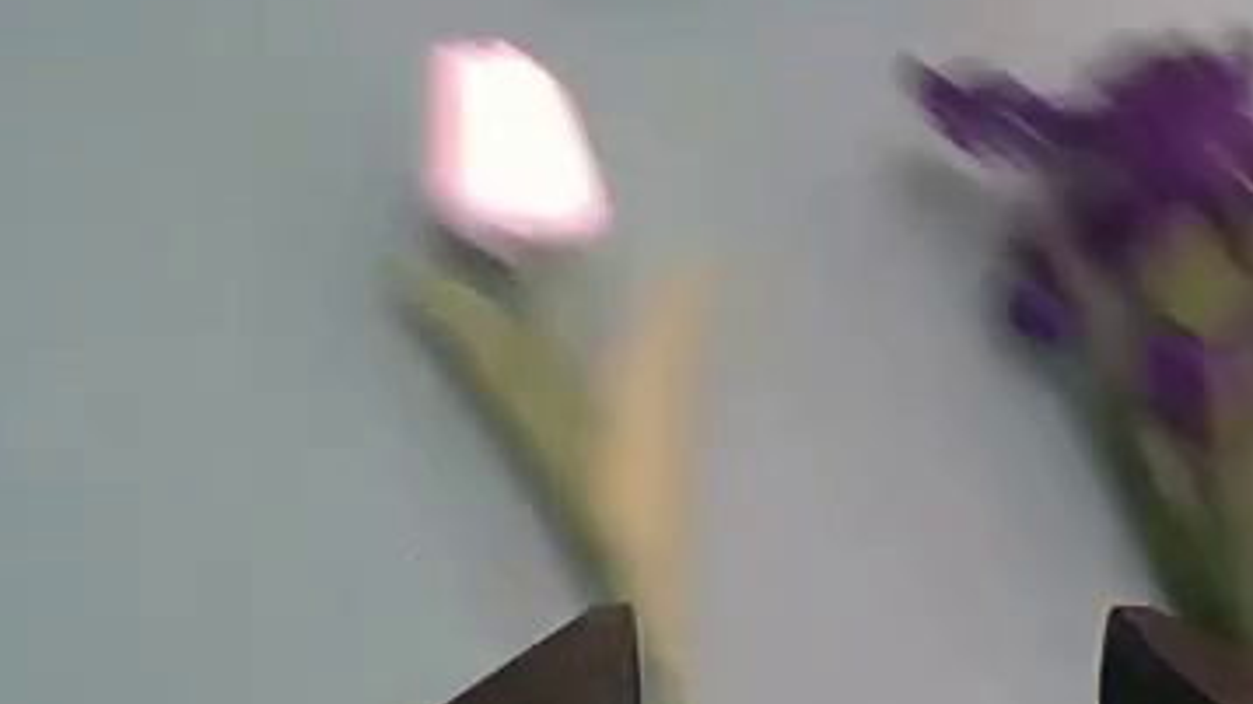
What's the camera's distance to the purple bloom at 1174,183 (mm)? roughly 239 millimetres
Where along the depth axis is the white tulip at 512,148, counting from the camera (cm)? roughly 23.8 centimetres
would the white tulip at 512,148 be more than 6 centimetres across no
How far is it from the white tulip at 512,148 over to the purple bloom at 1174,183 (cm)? roughly 13.9 centimetres
